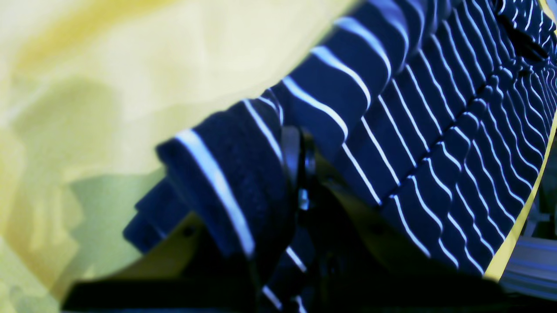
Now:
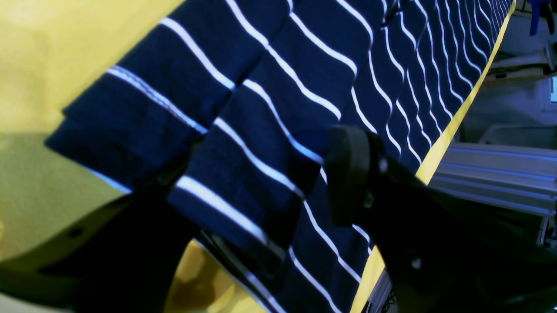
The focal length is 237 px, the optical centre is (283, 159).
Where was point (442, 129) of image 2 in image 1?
[505, 234]
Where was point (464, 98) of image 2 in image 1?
[524, 199]
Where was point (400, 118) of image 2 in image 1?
[453, 230]
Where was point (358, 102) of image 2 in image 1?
[410, 226]
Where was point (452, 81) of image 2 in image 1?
[510, 184]
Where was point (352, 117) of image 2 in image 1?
[405, 241]
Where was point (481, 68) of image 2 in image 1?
[538, 163]
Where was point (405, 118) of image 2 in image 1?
[459, 229]
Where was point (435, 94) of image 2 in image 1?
[492, 200]
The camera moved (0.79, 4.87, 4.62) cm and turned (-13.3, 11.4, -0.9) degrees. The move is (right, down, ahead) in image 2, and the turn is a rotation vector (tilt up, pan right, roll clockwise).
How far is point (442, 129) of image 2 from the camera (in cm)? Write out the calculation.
Match in image 1: (505, 234)
Lens distortion: small
With the camera's turn undone = (505, 234) rotated by (13.3, -11.4, 0.9) degrees = (422, 173)
Disparity in y = 173 - 129 = 44 px
Pixels from centre = 173 - 159 = 14 px
Depth = (focal length * move down - pixels from centre * move ahead) / disparity = (237 * 4.87 - 14 * 4.62) / 44 = (1154.19 - 64.68) / 44 = 1089.51 / 44 = 24.8 cm
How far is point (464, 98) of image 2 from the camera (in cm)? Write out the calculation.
Match in image 1: (524, 199)
Lens distortion: too large to triangulate
Depth by eye ~ 26.7 cm
